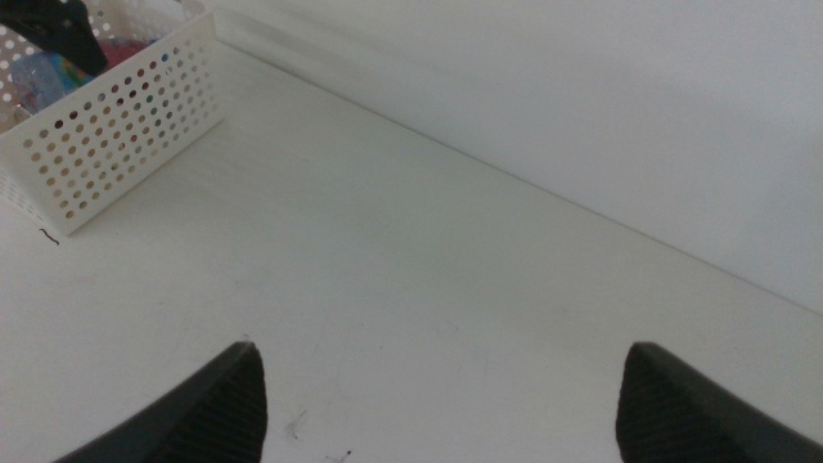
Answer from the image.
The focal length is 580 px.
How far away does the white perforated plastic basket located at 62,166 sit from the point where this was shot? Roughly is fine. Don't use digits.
Fifty-five centimetres.
